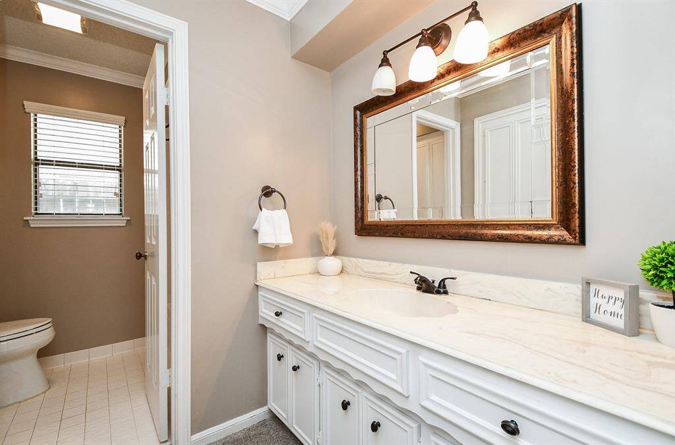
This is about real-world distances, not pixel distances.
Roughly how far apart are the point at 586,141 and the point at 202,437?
2140 mm

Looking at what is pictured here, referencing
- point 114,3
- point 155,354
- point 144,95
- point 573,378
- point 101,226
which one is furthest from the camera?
point 101,226

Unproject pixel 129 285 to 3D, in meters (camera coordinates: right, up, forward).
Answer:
(-1.83, -0.56, 2.83)

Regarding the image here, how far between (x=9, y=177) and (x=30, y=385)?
4.82 ft

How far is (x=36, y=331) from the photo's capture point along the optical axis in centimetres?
212

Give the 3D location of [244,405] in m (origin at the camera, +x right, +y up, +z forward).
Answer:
(-0.52, -1.02, 1.80)

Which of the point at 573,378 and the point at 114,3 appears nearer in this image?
the point at 573,378

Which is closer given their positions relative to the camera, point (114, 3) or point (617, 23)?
point (617, 23)

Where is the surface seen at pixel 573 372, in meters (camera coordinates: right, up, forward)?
(0.49, -0.31, 0.67)

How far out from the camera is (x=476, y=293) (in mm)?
1361

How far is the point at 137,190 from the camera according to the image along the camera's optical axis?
2863mm

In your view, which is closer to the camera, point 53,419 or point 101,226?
point 53,419

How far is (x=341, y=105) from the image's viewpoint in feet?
6.93

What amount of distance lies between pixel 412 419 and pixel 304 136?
5.38ft

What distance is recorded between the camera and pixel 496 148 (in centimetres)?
131

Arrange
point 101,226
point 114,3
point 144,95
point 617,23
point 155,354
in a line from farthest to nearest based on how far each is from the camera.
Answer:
point 101,226 > point 144,95 > point 155,354 > point 114,3 > point 617,23

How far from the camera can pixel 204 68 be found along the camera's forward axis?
1.68 metres

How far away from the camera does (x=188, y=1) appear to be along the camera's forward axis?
1634 millimetres

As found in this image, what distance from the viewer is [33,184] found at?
2441mm

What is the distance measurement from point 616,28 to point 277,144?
155 centimetres

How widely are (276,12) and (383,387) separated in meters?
2.07

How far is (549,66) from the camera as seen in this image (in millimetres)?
1152

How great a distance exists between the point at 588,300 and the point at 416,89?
46.4 inches
